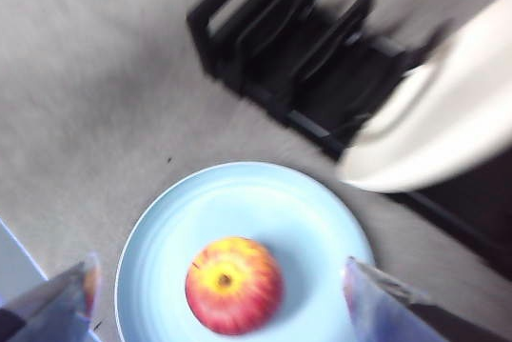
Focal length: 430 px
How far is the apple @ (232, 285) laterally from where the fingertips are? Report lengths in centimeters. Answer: right by 0.7
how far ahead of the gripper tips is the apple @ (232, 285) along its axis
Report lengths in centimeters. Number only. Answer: 12.0
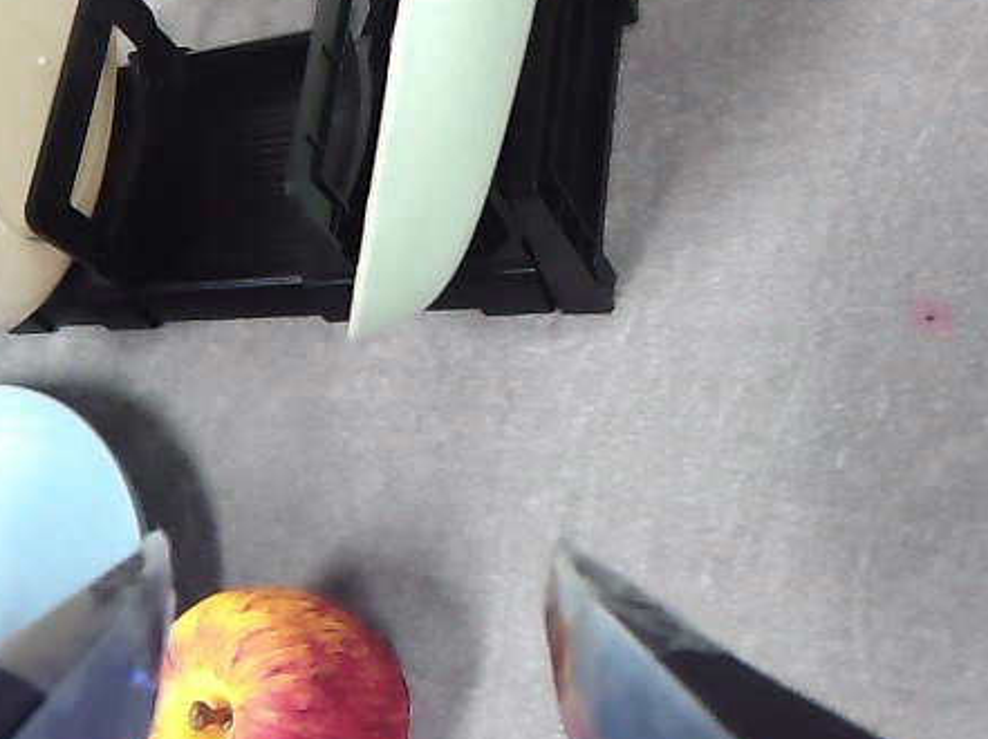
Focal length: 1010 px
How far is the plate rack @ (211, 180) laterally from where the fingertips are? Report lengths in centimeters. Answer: left by 5.8
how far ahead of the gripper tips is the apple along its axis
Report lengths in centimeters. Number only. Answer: 8.2
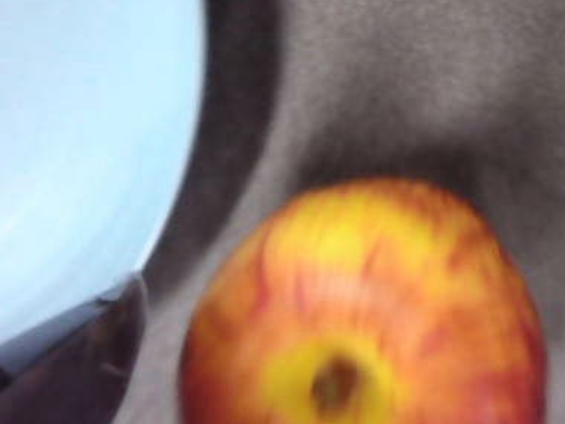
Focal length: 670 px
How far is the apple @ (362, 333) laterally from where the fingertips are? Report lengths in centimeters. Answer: left by 0.3
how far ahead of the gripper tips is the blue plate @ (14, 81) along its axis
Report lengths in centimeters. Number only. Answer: 5.5
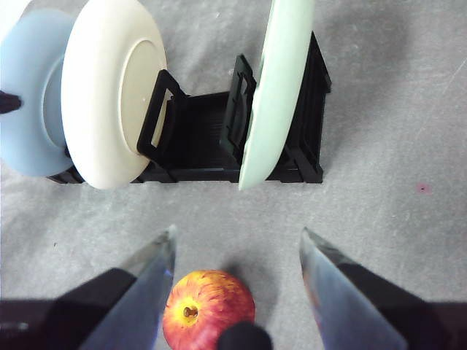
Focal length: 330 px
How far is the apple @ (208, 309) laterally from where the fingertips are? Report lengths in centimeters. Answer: left by 2.3
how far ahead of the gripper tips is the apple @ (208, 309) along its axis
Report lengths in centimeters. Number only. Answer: 7.9
